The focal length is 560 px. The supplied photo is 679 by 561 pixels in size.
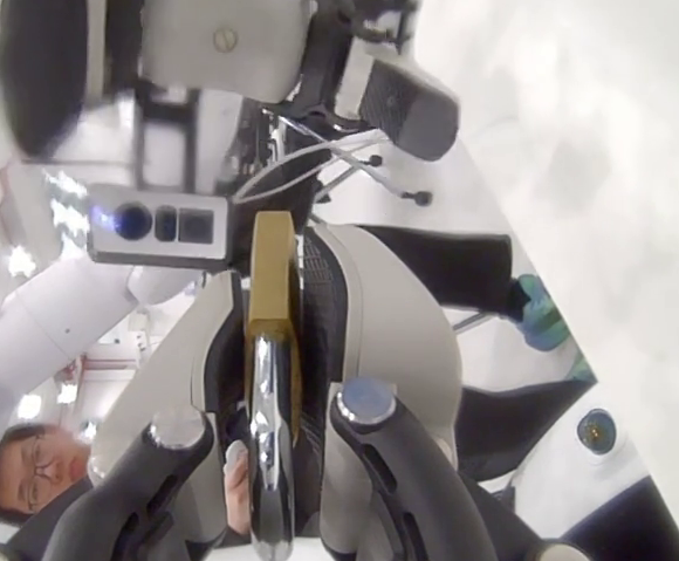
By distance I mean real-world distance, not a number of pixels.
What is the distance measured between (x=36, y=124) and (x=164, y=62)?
0.195 feet

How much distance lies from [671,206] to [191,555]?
22.6cm

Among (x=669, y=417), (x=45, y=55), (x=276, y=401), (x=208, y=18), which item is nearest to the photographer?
(x=276, y=401)

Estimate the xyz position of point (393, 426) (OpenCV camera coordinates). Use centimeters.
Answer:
(0.8, 2.1, 8.4)

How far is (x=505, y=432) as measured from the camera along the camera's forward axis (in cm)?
88.0

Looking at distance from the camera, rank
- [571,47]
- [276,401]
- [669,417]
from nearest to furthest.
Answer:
1. [276,401]
2. [669,417]
3. [571,47]

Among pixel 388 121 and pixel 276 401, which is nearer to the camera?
pixel 276 401

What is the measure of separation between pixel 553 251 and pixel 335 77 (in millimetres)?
173

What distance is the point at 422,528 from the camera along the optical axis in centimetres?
7.3

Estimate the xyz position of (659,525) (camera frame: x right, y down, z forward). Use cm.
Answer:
(34.3, 26.2, 62.2)

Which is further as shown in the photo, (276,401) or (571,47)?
(571,47)

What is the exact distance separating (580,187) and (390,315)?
0.725 ft

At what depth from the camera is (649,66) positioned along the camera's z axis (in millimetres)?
240

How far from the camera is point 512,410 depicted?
0.91 metres

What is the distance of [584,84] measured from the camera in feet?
0.93

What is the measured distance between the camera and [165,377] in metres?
0.09

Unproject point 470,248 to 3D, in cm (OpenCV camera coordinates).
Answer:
(25.2, -6.1, 113.6)

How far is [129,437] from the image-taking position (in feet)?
0.28

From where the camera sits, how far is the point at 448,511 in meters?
0.07

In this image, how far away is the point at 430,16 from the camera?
482 mm

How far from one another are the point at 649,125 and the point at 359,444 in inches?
8.73

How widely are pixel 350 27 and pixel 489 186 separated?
21.4 cm

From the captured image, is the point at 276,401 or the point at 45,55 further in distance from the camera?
the point at 45,55
